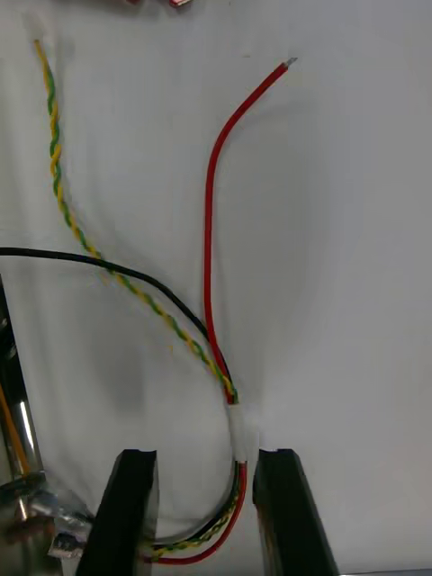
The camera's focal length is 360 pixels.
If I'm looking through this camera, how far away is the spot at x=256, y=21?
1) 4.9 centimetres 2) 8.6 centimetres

2)

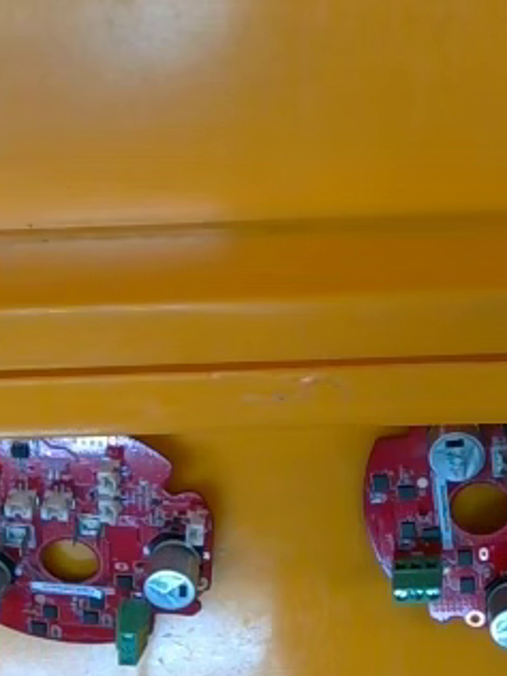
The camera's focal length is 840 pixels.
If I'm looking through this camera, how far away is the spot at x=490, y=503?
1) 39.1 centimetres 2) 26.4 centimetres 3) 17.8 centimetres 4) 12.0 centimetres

2)

